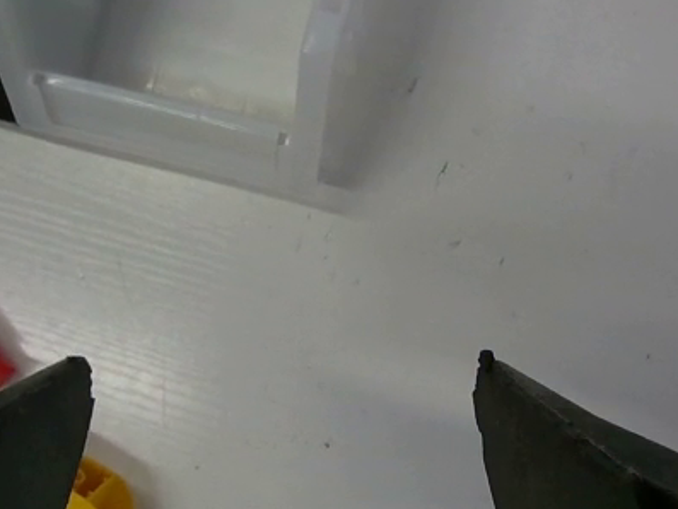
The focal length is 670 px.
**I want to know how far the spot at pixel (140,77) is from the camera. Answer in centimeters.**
28.2 cm

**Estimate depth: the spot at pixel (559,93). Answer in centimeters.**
27.2 cm

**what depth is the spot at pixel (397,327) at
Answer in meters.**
0.278 m

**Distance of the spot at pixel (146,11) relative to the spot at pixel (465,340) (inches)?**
7.5 in

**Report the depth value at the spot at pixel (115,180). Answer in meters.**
0.285 m

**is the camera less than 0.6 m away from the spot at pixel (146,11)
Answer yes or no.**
yes

